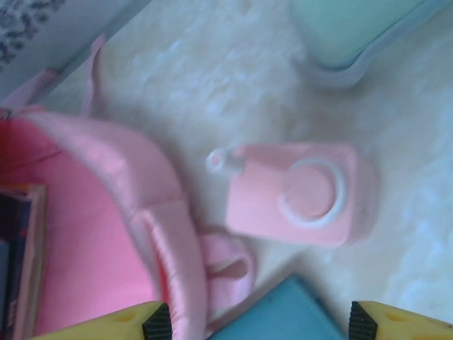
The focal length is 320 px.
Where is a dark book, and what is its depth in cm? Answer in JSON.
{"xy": [14, 205], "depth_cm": 33.6}
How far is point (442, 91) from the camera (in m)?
0.199
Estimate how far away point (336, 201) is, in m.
0.154
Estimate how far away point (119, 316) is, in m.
0.080
